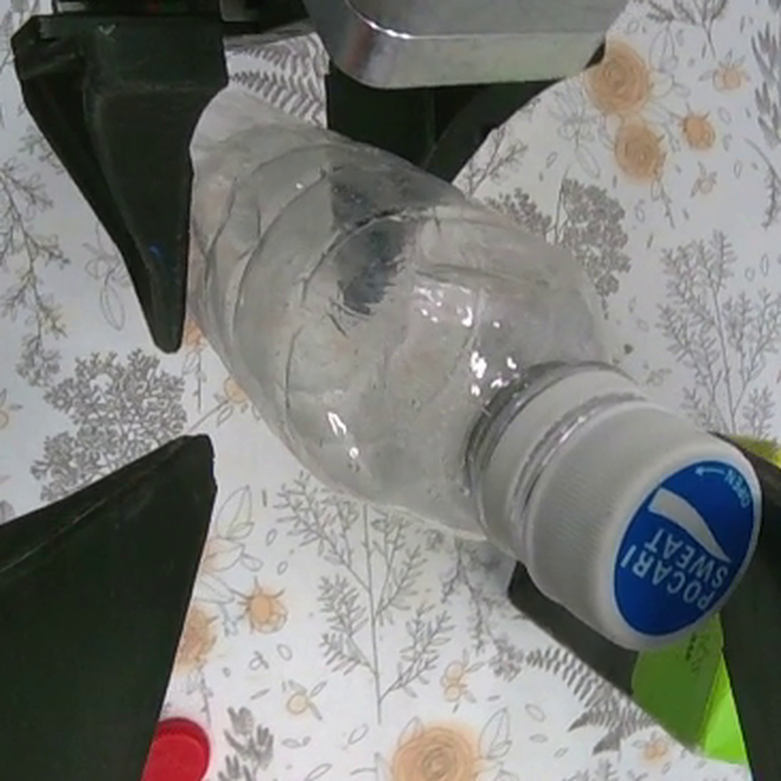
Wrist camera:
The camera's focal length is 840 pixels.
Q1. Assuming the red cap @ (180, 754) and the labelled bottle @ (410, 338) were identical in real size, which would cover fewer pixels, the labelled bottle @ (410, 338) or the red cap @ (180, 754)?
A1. the red cap

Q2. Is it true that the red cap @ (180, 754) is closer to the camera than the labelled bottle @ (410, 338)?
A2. no

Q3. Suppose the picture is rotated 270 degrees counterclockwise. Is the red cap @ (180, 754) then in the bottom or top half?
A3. top

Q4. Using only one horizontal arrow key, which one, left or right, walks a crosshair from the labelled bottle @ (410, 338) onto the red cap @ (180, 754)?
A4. left

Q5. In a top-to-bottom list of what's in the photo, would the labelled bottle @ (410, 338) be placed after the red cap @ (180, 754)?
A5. no

